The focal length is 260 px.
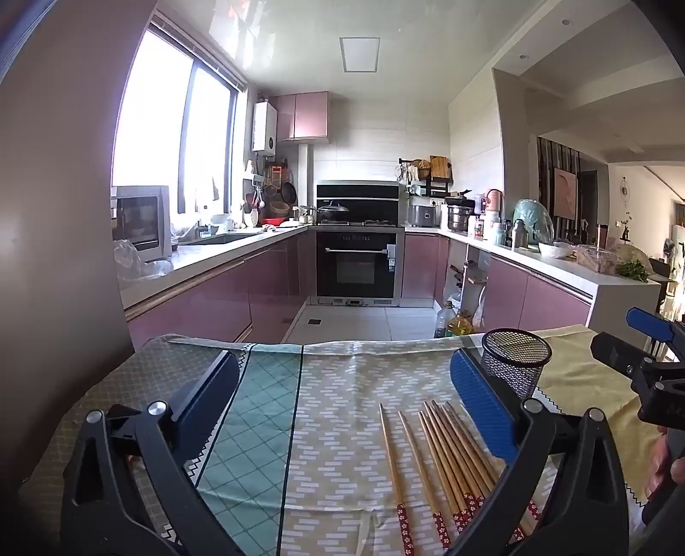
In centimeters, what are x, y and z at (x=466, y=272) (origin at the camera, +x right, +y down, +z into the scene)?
(89.0, -3.5, 178.4)

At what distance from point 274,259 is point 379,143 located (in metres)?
2.033

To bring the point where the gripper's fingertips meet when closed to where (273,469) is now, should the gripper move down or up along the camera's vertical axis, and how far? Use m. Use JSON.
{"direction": "down", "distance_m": 0.155}

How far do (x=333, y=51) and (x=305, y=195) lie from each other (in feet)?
5.414

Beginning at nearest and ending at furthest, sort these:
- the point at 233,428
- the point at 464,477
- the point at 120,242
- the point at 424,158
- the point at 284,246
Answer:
the point at 464,477 < the point at 233,428 < the point at 120,242 < the point at 284,246 < the point at 424,158

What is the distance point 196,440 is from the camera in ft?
0.206

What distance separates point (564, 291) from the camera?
709 millimetres

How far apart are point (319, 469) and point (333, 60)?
2.590 metres

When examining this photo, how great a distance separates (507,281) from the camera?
1160 millimetres

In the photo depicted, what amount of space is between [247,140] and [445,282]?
2318 mm

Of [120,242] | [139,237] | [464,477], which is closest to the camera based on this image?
[464,477]

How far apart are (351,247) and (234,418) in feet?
7.591

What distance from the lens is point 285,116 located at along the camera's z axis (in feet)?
8.130

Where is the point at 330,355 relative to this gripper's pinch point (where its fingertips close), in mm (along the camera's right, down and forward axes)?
(-22, 89, 273)

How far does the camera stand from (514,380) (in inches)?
8.78

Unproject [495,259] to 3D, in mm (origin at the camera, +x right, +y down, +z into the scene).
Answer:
(848, -96, 1298)

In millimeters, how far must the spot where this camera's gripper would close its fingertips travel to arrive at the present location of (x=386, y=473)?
178

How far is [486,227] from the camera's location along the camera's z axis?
1.762m

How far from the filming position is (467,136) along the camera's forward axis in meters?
2.168

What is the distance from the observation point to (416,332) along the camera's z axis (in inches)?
82.97

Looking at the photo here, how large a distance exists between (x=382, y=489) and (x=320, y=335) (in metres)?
1.922

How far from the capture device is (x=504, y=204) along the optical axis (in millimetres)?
1657

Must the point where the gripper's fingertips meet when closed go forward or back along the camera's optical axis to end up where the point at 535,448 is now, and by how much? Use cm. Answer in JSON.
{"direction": "back", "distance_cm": 8.8}

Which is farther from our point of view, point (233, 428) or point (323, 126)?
point (323, 126)

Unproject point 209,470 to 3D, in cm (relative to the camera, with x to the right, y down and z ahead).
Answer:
(-13.4, 19.4, 18.4)

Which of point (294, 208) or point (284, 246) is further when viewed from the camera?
point (294, 208)

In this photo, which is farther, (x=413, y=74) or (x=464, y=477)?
(x=413, y=74)
